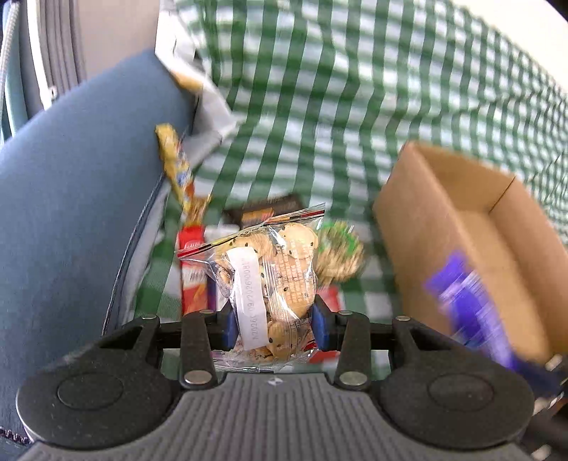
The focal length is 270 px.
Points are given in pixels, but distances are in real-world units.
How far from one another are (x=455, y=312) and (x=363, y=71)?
479 millimetres

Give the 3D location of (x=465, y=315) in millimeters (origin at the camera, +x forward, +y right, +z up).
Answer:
(187, 171, -71)

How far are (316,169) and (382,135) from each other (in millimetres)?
226

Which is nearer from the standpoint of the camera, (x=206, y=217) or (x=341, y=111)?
(x=206, y=217)

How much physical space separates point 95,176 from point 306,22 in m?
0.453

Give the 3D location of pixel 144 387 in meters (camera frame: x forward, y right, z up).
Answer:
(0.051, -0.033, -0.037)

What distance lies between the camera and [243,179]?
0.399 metres

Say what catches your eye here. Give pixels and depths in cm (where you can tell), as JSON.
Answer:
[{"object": "clear cookie packet", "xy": [273, 273]}, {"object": "red packet", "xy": [191, 269], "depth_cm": 28.0}, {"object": "yellow stick packet", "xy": [177, 166], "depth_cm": 31.3}, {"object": "blue padded chair", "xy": [71, 198], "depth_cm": 16.1}]

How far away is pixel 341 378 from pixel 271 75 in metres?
0.529

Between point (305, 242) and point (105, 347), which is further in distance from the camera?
point (305, 242)

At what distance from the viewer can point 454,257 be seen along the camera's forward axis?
0.212m

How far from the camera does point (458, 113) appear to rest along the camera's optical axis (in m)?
0.488

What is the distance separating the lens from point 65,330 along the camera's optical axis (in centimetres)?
13.7

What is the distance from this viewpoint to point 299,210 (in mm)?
358

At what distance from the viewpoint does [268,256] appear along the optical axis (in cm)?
13.6

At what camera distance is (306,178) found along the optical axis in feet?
1.356

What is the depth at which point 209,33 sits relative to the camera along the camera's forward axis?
35.7 centimetres

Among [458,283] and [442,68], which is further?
[442,68]
